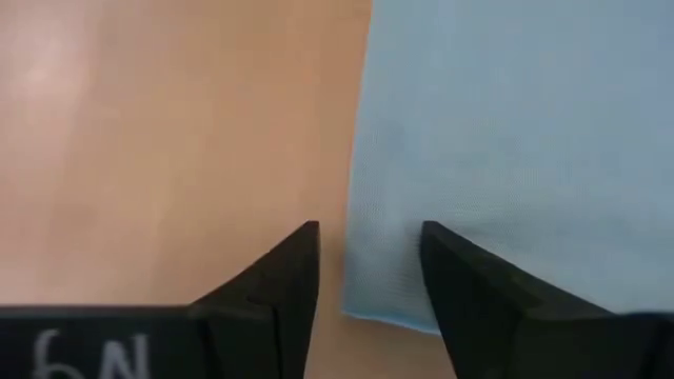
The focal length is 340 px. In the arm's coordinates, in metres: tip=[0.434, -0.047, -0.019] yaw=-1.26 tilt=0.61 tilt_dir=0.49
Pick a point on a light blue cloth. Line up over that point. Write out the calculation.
Light blue cloth: at (516, 132)
Spot straight below the gripper: (368, 248)
Gap right in the image ≈ 0.048 m
Gap up in the image ≈ 0.035 m
Image right, in the arm's axes = (cos(yaw), sin(yaw)) = (cos(-1.26), sin(-1.26)) = (0.306, -0.952)
Image up, in the arm's axes = (-sin(yaw), cos(yaw)) = (0.952, 0.306)
Move = gap right × image right + gap up × image up = 0.048 × (0.306, -0.952) + 0.035 × (0.952, 0.306) = (0.048, -0.035) m
Target = tip + move = (0.434, -0.047) + (0.048, -0.035) = (0.482, -0.082) m
Length of the move = √(0.048² + (-0.035)²) = 0.059 m
Already lined up (within 0.02 m)? 0.059 ≥ 0.02, so no
